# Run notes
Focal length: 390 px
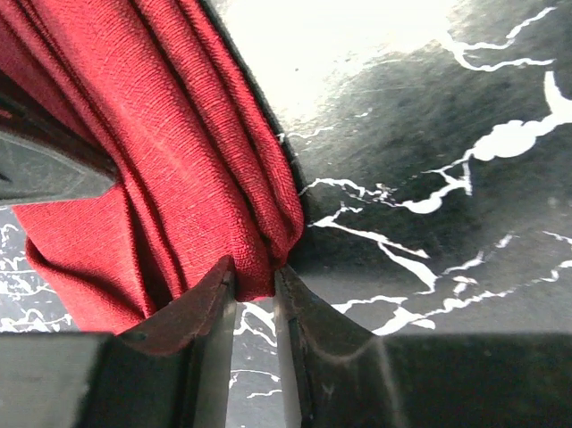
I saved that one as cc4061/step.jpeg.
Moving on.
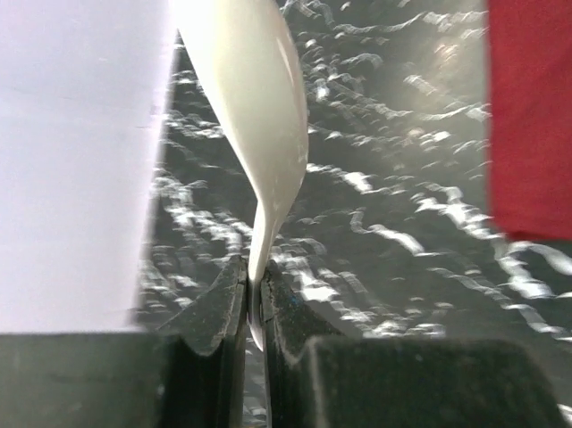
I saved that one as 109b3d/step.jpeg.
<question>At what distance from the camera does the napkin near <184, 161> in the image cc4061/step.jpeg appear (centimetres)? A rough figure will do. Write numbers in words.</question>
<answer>thirteen centimetres</answer>
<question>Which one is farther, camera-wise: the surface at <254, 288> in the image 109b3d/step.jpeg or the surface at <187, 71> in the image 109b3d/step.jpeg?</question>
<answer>the surface at <187, 71> in the image 109b3d/step.jpeg</answer>
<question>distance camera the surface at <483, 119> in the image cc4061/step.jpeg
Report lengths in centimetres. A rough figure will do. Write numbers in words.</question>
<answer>ten centimetres</answer>
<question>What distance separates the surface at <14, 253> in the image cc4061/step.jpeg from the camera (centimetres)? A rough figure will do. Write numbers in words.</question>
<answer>twenty-six centimetres</answer>
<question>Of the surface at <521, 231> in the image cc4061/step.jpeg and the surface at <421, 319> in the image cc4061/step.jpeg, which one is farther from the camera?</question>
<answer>the surface at <421, 319> in the image cc4061/step.jpeg</answer>
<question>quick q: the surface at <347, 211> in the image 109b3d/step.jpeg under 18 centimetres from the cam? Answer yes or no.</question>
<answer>no</answer>
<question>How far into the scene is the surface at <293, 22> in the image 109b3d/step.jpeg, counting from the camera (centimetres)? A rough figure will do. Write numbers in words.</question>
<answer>forty-two centimetres</answer>
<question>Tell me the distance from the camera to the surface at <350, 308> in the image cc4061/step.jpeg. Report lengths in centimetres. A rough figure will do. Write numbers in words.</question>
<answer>fourteen centimetres</answer>
